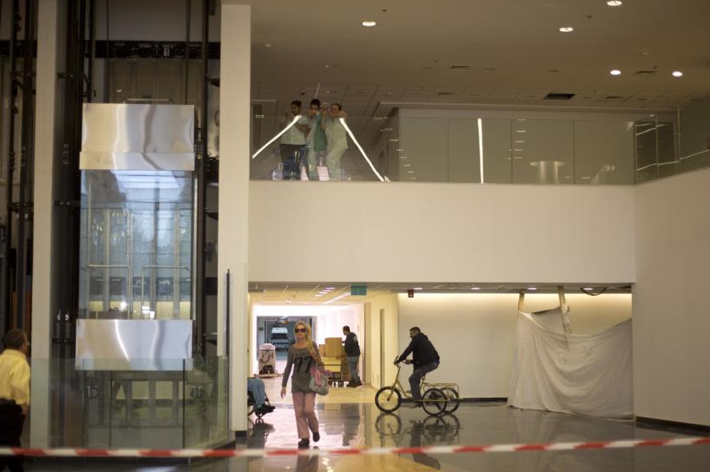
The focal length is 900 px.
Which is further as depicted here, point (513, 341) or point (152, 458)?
point (513, 341)

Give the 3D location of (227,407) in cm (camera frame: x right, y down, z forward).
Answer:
(-155, 209, 1101)

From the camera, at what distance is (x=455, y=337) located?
1969cm

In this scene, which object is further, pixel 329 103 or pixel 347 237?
pixel 329 103

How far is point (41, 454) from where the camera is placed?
9299 millimetres

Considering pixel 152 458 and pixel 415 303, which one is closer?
pixel 152 458

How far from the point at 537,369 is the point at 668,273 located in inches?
154

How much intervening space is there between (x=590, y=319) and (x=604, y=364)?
3.46 metres

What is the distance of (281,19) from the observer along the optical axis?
14.3 meters

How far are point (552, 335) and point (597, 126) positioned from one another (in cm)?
410

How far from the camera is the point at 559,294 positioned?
55.3 feet

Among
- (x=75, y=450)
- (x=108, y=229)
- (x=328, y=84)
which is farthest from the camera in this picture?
(x=328, y=84)

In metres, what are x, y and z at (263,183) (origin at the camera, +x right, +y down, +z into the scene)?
(-1.48, -0.85, 14.69)

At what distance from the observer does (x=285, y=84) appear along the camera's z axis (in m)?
19.1

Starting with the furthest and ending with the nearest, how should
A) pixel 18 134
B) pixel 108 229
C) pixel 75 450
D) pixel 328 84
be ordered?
pixel 328 84
pixel 18 134
pixel 108 229
pixel 75 450

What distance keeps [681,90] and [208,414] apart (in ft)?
44.8

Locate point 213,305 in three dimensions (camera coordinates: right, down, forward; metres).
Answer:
(-2.22, 1.09, 14.15)

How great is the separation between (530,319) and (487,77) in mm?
4976

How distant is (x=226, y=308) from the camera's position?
41.1 ft

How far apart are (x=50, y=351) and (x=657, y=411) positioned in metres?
9.68

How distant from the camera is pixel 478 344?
19.7m

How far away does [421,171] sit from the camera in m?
15.3

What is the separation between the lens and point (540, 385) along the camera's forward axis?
57.7 feet
